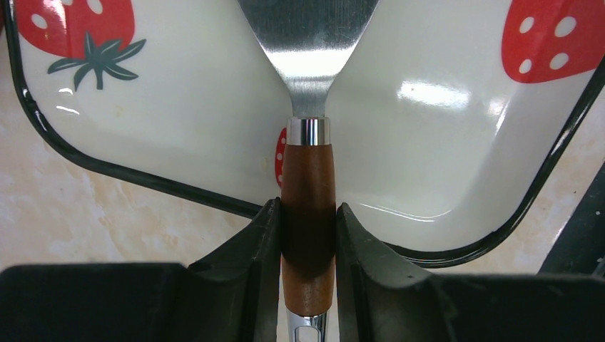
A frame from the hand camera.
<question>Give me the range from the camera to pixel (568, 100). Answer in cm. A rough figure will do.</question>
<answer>13 cm.</answer>
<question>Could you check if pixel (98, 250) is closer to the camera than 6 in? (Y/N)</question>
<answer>N</answer>
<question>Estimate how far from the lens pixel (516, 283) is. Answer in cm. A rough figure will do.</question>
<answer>That's 3 cm.</answer>
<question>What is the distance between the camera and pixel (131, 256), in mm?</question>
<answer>216 mm.</answer>
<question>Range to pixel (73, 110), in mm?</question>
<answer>Looks like 174 mm.</answer>
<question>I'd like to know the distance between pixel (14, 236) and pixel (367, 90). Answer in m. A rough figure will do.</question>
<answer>Around 0.28 m.</answer>
